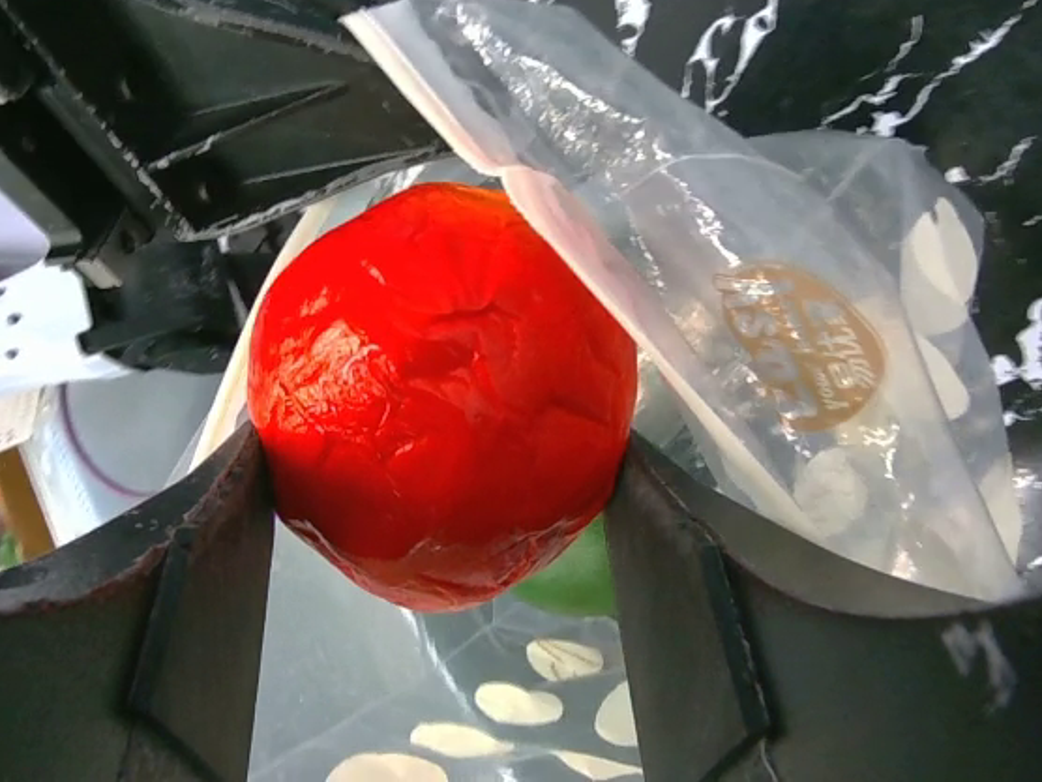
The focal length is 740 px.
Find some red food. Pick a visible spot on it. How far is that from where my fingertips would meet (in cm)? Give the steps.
Where the fingertips would meet: pixel (448, 435), depth ≈ 14.9 cm
Red food: pixel (443, 383), depth ≈ 10.8 cm
Forward = object depth - fingertip depth = 10.8 - 14.9 = -4.1 cm
Right of the fingertips ≈ 0.0 cm
Down from the fingertips ≈ -1.3 cm
Total distance = √(forward² + right² + down²) = √((-4.1)² + 0.0² + (-1.3)²) = 4.3 cm
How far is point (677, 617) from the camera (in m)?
0.09
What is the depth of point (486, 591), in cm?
12.3
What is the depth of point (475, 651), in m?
0.42
